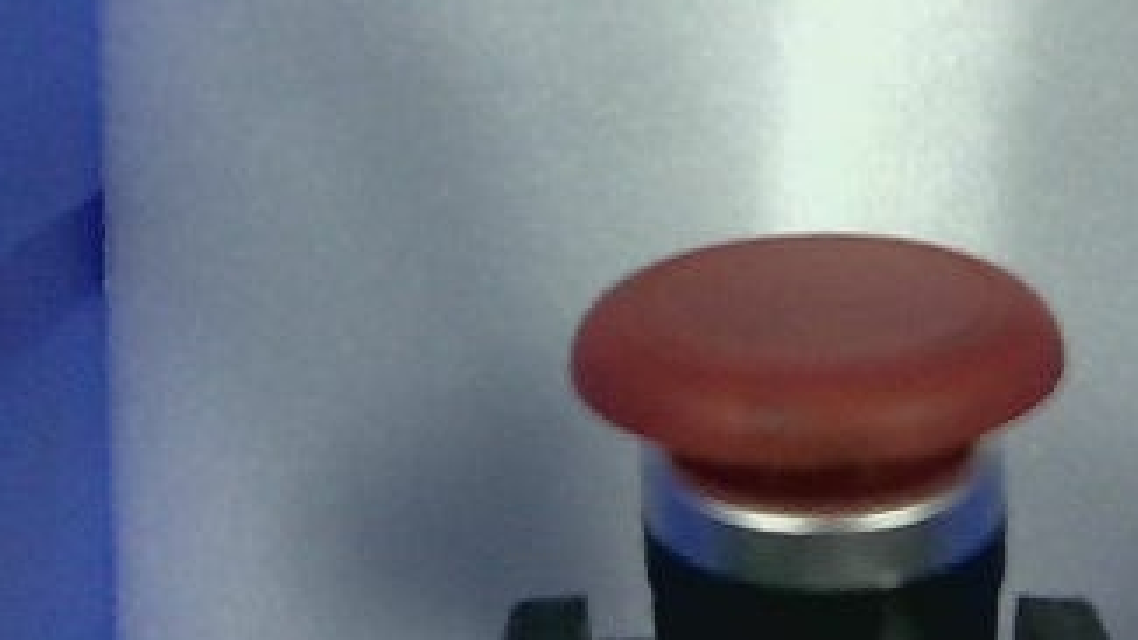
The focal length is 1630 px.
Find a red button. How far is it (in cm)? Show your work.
Pixel: (817, 340)
Endpoints: (572, 372), (1062, 372)
Apparent size = 1062 - 572 = 490 px
Real size ≈ 4.3 cm
Distance from the camera = focal length * real size / apparent size = 1630 * 4.3 / 490 = 14.3 cm
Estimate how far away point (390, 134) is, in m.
0.174
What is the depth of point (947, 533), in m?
0.135
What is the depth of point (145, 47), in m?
0.172
